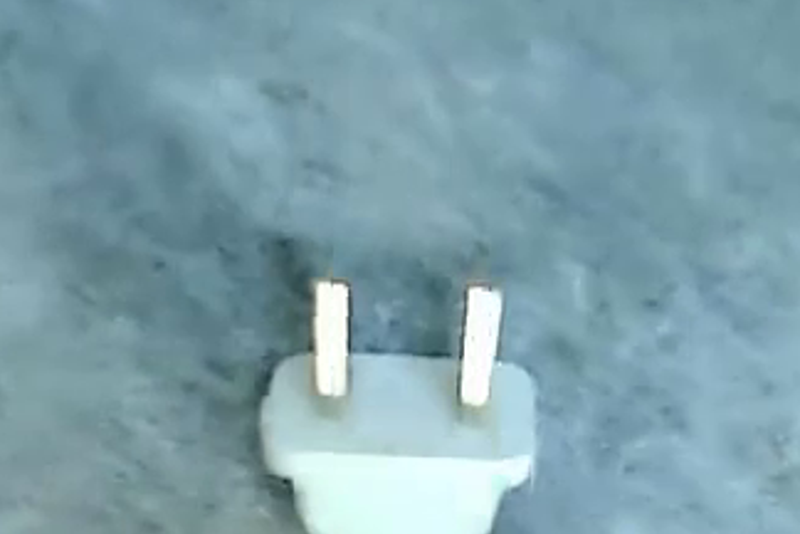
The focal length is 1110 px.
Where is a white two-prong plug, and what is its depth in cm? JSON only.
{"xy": [398, 448], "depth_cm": 9.9}
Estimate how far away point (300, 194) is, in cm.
9.6
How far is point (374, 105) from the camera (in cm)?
9.0
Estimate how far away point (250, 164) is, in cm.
9.5
